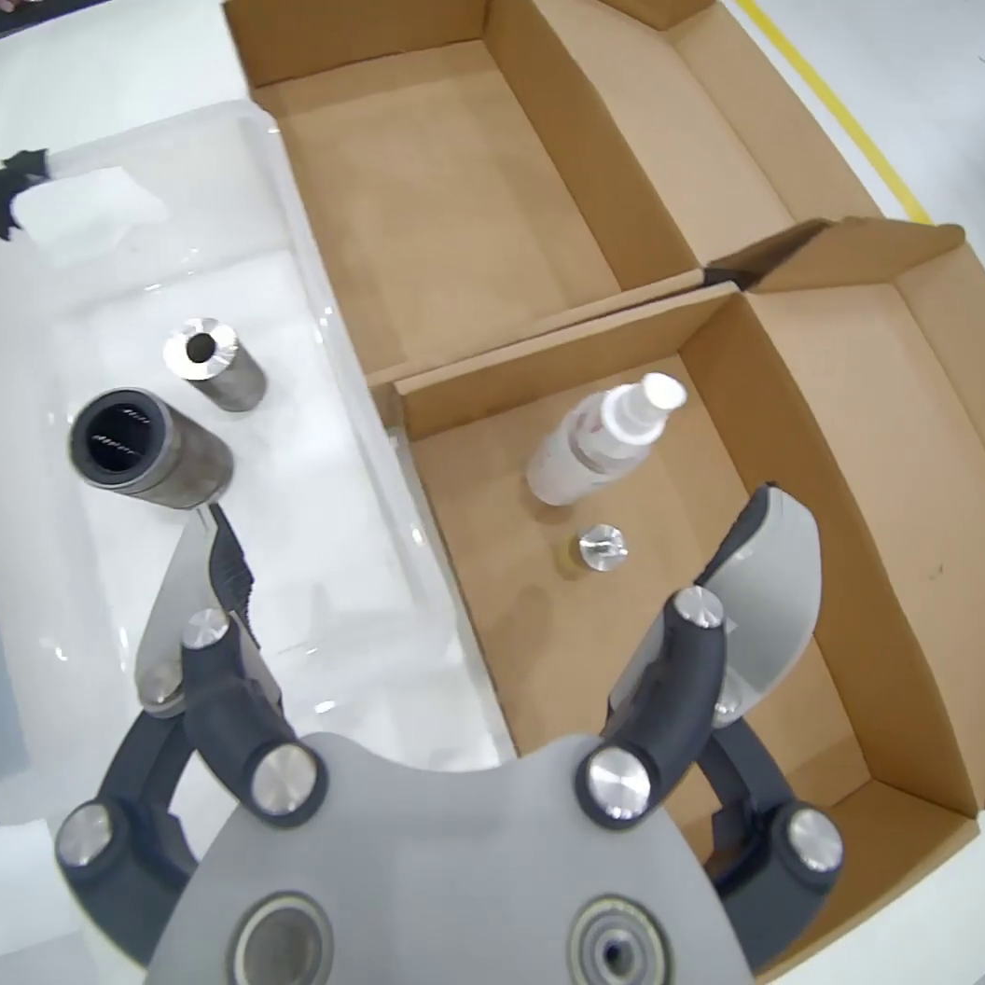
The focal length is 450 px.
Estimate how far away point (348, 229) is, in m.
0.317
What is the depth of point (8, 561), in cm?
24.9
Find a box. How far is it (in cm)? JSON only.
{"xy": [822, 371], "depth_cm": 25.5}
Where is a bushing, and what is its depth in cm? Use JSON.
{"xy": [214, 364], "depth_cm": 23.9}
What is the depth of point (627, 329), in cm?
25.1
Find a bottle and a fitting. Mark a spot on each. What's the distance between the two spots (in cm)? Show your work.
Bottle: at (598, 437), depth: about 18.4 cm
Fitting: at (602, 547), depth: about 26.0 cm
Offset in the image plane: about 6.3 cm
Depth offset = 26.0 - 18.4 = 7.6 cm
Total distance = sqrt(offset in the image plane^2 + depth offset^2) = sqrt(6.3^2 + 7.6^2) = 9.9 cm
